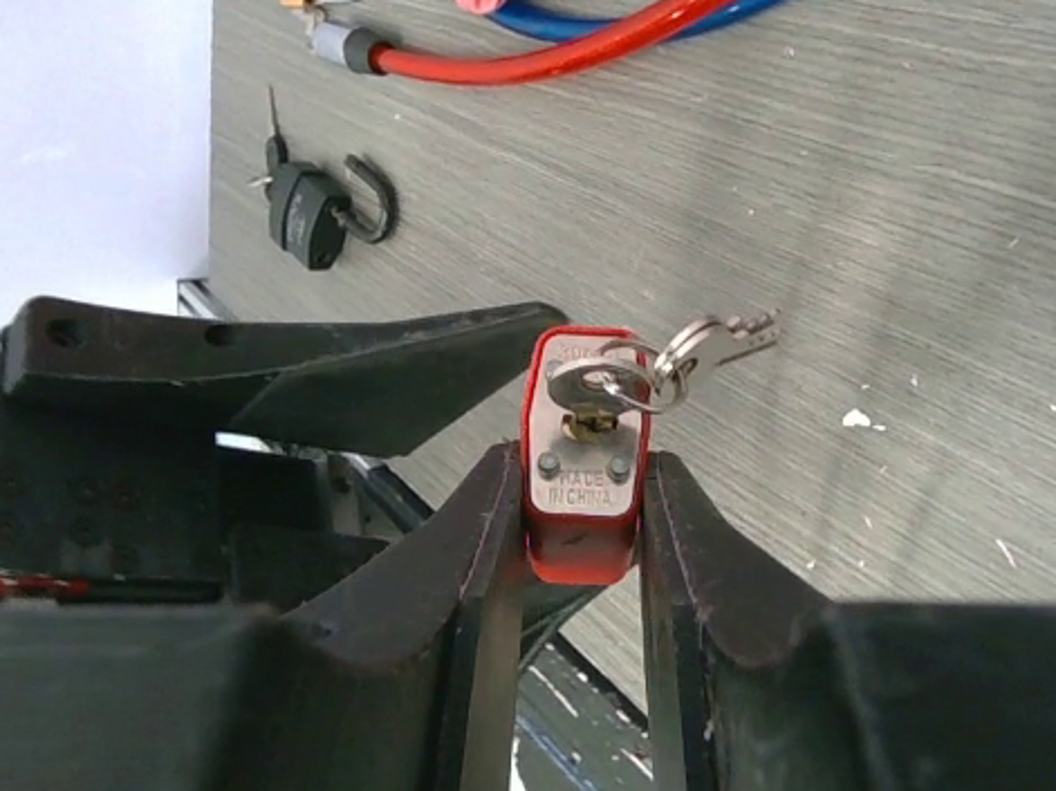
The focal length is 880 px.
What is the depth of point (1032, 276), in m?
0.261
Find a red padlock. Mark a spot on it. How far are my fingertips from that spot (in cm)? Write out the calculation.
Where the fingertips would meet: pixel (584, 467), depth ≈ 14.9 cm
Red padlock: pixel (581, 476), depth ≈ 12.9 cm
Forward = object depth - fingertip depth = 12.9 - 14.9 = -2.0 cm
Right of the fingertips ≈ 0.0 cm
Down from the fingertips ≈ -0.1 cm
Straight-line distance = sqrt(forward^2 + right^2 + down^2) = sqrt((-2.0)^2 + 0.0^2 + (-0.1)^2) = 2.0 cm
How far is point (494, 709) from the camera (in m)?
0.104
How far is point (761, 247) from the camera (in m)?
0.331
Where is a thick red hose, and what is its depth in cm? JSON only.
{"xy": [696, 3], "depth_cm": 30.7}
